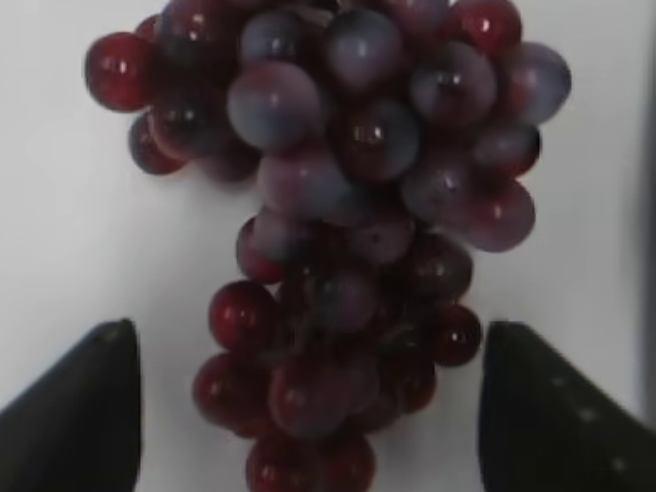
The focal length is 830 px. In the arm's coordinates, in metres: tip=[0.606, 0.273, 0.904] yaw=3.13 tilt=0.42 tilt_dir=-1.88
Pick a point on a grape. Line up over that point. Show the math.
Grape: pixel (452, 85)
Going straight down, the gripper lands at: (253, 303)
Offset right in the image: about 0.041 m
Offset up in the image: about 0.054 m
Image right, in the arm's axes = (cos(yaw), sin(yaw)) = (cos(3.13), sin(3.13)) = (-1.000, 0.012)
Image up, in the arm's axes = (-sin(yaw), cos(yaw)) = (-0.012, -1.000)
Move = offset right * image right + offset up * image up = 0.041 * (-1.000, 0.012) + 0.054 * (-0.012, -1.000) = (-0.042, -0.054) m
Target = tip + move = (0.606, 0.273) + (-0.042, -0.054) = (0.564, 0.219) m
Distance to move = sqrt((-0.042)^2 + (-0.054)^2) = 0.068 m
Lined up before moving (within 0.02 m)? 0.068 >= 0.02, so no
